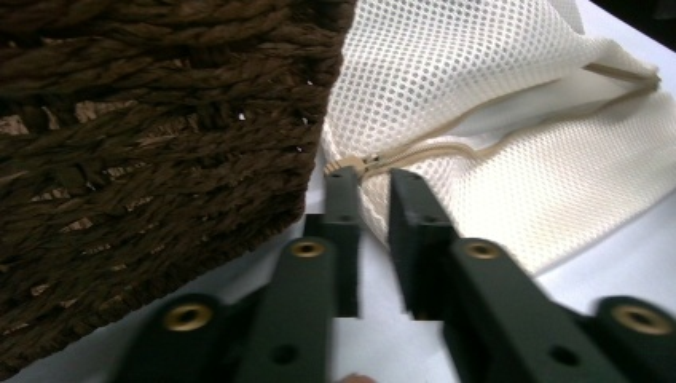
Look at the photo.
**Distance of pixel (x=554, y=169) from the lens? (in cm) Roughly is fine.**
approximately 19 cm

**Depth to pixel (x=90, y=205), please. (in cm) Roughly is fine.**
approximately 7 cm

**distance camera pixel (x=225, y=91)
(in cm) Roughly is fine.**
approximately 7 cm

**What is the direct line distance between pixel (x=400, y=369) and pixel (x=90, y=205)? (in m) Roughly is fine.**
approximately 0.10 m

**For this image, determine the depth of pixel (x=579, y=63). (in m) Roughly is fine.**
approximately 0.19 m

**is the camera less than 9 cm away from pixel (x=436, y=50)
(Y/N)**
N

